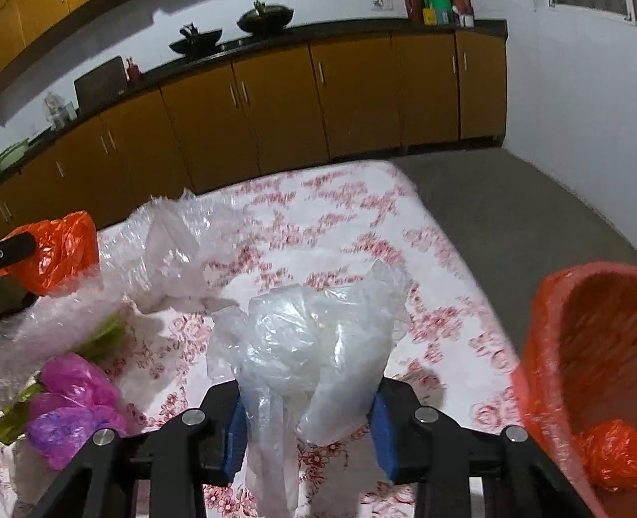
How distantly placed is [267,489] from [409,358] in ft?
0.400

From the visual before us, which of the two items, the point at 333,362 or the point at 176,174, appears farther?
the point at 176,174

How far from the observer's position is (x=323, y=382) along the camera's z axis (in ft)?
0.283

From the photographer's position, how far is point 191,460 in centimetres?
5.8

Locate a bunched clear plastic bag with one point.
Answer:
(311,341)

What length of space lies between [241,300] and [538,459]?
0.766ft

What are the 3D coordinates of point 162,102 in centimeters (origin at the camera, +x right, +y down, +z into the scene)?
(-76.8, -79.7, 126.1)

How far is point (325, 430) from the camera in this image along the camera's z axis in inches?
3.40

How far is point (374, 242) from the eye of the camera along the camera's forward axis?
0.281 m

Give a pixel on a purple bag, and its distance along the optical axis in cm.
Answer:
(70, 406), 11.9 cm

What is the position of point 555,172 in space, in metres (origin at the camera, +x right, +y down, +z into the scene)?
(1.282, -0.495, 1.264)

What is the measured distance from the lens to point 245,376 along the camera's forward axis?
9.2cm

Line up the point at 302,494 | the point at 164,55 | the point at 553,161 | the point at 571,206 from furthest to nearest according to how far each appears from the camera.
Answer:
the point at 164,55 → the point at 553,161 → the point at 571,206 → the point at 302,494

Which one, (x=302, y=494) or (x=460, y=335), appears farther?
(x=460, y=335)

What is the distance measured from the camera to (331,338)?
3.61 inches

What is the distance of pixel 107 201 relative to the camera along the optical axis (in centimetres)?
149.4

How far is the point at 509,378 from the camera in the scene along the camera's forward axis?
0.153 meters

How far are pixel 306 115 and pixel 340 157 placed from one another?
1.025ft

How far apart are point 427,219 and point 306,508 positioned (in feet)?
0.895

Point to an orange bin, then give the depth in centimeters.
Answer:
(557, 336), 15.6 centimeters
